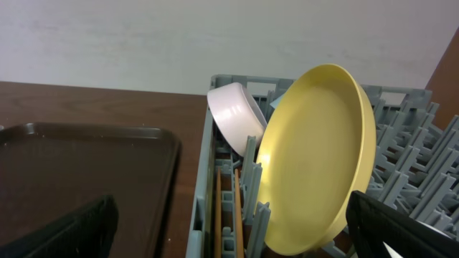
From the jaws, how far left or right is the yellow plate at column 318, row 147 in cm? Round it. Digits only. Count right as positive.
Answer:
9
What's the remaining forward stroke to the yellow plate in cm? Round it. Digits only.
Answer:
14
